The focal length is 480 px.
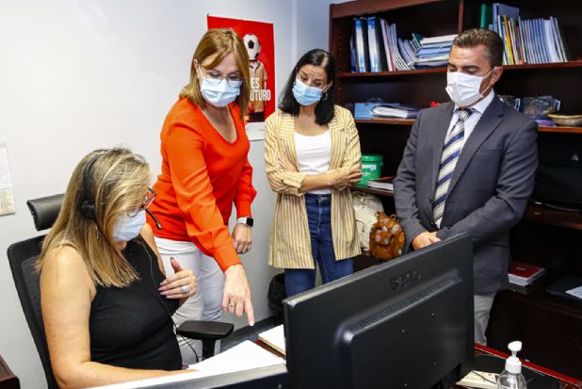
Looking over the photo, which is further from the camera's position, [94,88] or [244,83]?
[94,88]

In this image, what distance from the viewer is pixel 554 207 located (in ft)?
7.59

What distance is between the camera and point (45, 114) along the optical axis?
213 cm

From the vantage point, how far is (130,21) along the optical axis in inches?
91.8

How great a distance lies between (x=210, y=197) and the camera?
1.63m

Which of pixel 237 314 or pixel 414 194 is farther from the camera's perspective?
pixel 414 194

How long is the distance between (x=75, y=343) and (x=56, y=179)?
126cm

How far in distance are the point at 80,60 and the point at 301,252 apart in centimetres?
136

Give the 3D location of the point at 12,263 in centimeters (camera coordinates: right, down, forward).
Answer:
(-77, 19, 133)

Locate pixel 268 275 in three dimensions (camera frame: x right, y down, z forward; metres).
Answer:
(-0.15, 0.53, 3.17)

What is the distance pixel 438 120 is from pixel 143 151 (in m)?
1.46

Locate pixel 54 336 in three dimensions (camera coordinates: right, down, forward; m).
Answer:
(-0.57, 0.34, 1.15)

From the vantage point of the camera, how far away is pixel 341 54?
10.0 ft

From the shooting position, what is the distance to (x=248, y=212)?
6.64 ft

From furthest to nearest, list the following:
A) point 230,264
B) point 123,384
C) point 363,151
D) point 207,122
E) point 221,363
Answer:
point 363,151, point 207,122, point 230,264, point 221,363, point 123,384

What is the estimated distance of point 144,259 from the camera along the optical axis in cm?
146

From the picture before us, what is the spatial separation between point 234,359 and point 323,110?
1.41 meters

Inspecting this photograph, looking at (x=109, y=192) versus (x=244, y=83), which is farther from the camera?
(x=244, y=83)

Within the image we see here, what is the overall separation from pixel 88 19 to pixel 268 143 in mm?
994

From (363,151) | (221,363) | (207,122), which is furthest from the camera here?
(363,151)

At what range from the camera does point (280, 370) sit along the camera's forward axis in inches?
22.7

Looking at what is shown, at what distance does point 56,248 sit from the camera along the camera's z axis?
1.23 m

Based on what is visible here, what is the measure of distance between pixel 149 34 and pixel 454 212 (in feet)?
5.55
